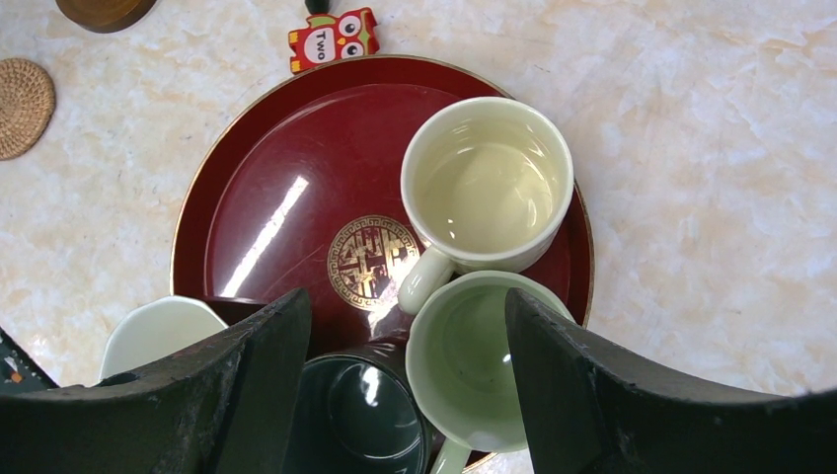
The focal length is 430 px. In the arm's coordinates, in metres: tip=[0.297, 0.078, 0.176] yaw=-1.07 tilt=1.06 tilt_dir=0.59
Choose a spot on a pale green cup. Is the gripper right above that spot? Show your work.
Pale green cup: at (469, 360)
Spot straight below the gripper: (430, 304)
Gap right in the image ≈ 0.017 m
Gap up in the image ≈ -0.031 m
Image right, in the arm's axes = (cos(yaw), sin(yaw)) = (cos(-1.07), sin(-1.07)) = (0.480, -0.877)
Image up, in the arm's axes = (-sin(yaw), cos(yaw)) = (0.877, 0.480)
Move = gap right × image right + gap up × image up = 0.017 × (0.480, -0.877) + (-0.031) × (0.877, 0.480) = (-0.019, -0.030) m
Goal = tip + move = (0.297, 0.078) + (-0.019, -0.030) = (0.278, 0.048) m
Distance to move = √((-0.019)² + (-0.030)²) = 0.036 m
Lined up (within 0.02 m)? 0.036 ≥ 0.02, so no
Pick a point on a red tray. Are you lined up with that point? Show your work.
Red tray: at (266, 197)
Spot straight below the gripper: (430, 304)
Gap right in the image ≈ -0.143 m
Gap up in the image ≈ 0.087 m
Image right, in the arm's axes = (cos(yaw), sin(yaw)) = (cos(-1.07), sin(-1.07)) = (0.480, -0.877)
Image up, in the arm's axes = (-sin(yaw), cos(yaw)) = (0.877, 0.480)
Move = gap right × image right + gap up × image up = -0.143 × (0.480, -0.877) + 0.087 × (0.877, 0.480) = (0.008, 0.167) m
Goal = tip + move = (0.297, 0.078) + (0.008, 0.167) = (0.305, 0.245) m
Distance to move = √(0.008² + 0.167²) = 0.167 m
Lined up (within 0.02 m)? 0.167 ≥ 0.02, so no
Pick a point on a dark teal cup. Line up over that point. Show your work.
Dark teal cup: at (366, 415)
Spot straight below the gripper: (430, 304)
Gap right in the image ≈ -0.055 m
Gap up in the image ≈ -0.073 m
Image right, in the arm's axes = (cos(yaw), sin(yaw)) = (cos(-1.07), sin(-1.07)) = (0.480, -0.877)
Image up, in the arm's axes = (-sin(yaw), cos(yaw)) = (0.877, 0.480)
Move = gap right × image right + gap up × image up = -0.055 × (0.480, -0.877) + (-0.073) × (0.877, 0.480) = (-0.090, 0.013) m
Goal = tip + move = (0.297, 0.078) + (-0.090, 0.013) = (0.207, 0.091) m
Distance to move = √((-0.090)² + 0.013²) = 0.091 m
Lined up before moving (within 0.02 m)? 0.091 ≥ 0.02, so no
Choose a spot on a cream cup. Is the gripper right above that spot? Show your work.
Cream cup: at (487, 186)
Spot straight below the gripper: (430, 304)
Gap right in the image ≈ 0.031 m
Gap up in the image ≈ 0.087 m
Image right, in the arm's axes = (cos(yaw), sin(yaw)) = (cos(-1.07), sin(-1.07)) = (0.480, -0.877)
Image up, in the arm's axes = (-sin(yaw), cos(yaw)) = (0.877, 0.480)
Move = gap right × image right + gap up × image up = 0.031 × (0.480, -0.877) + 0.087 × (0.877, 0.480) = (0.091, 0.015) m
Goal = tip + move = (0.297, 0.078) + (0.091, 0.015) = (0.388, 0.093) m
Distance to move = √(0.091² + 0.015²) = 0.092 m
Lined up (within 0.02 m)? 0.092 ≥ 0.02, so no
